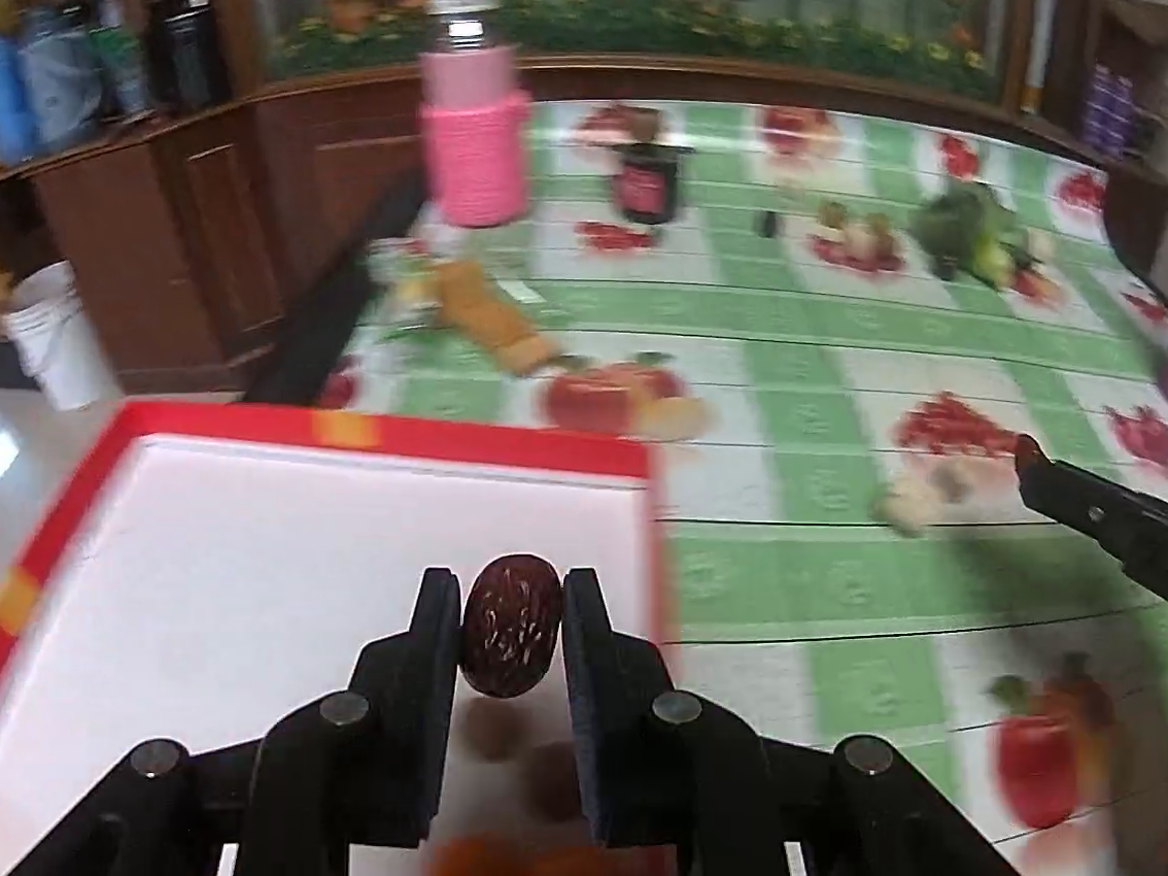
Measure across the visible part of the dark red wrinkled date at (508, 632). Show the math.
Physical size ≈ 2.9 cm
Opposite edges: (493, 698), (527, 553)
Size in the image = √((527 − 493)² + (698 − 553)²) = 149 px
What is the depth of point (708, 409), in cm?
31.7
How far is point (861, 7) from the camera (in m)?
1.023
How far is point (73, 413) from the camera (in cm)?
156.9
